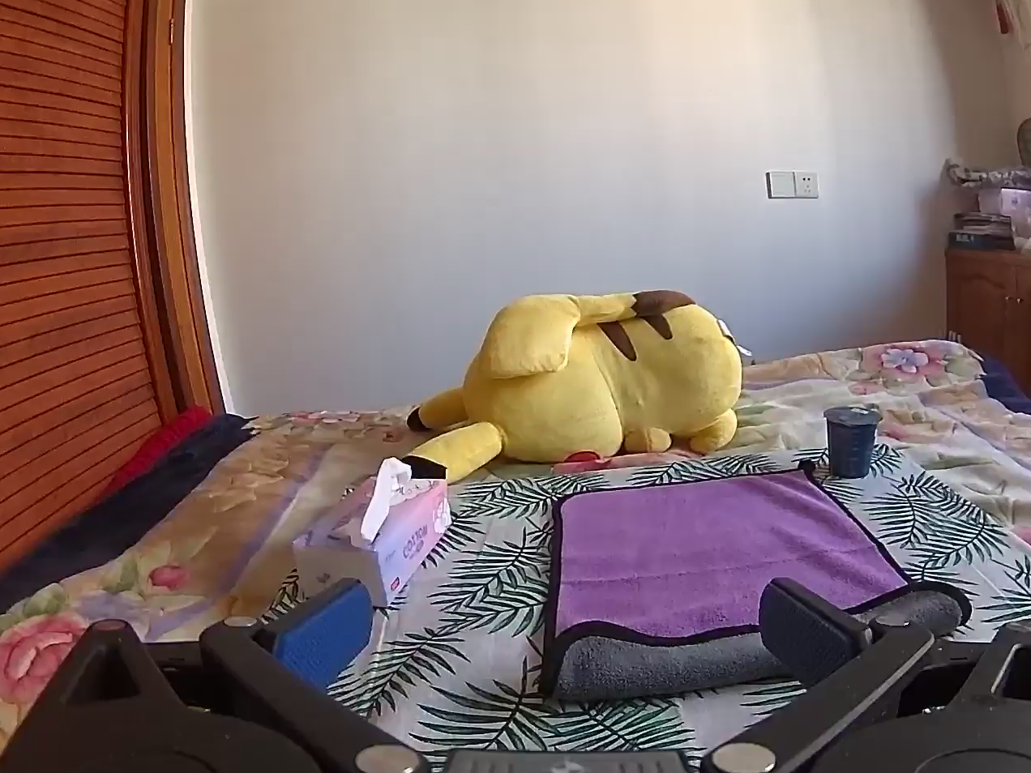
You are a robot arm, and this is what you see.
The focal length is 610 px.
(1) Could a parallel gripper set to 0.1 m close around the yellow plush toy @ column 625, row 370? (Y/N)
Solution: N
